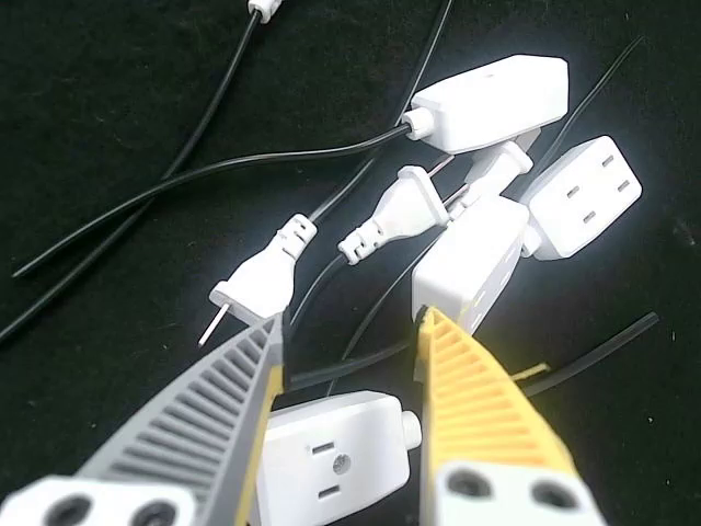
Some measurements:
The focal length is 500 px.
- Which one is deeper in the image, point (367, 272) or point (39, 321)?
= point (367, 272)
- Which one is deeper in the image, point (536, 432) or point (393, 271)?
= point (393, 271)
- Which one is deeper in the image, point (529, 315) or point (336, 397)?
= point (529, 315)
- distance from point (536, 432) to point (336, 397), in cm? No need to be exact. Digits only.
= 8
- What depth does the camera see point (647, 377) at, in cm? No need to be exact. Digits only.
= 22
